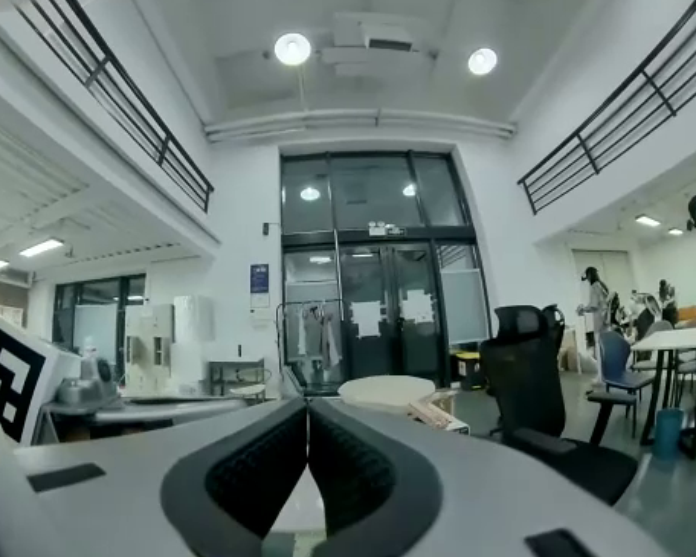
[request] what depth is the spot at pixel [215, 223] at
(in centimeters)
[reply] 334.2 cm.
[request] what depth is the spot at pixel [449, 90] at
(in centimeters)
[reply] 381.0 cm.
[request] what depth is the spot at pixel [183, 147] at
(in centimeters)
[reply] 264.8 cm.
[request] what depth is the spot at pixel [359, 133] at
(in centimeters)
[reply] 399.7 cm.
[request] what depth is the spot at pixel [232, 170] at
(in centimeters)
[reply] 359.4 cm.
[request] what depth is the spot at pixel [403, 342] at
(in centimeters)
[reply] 352.8 cm.
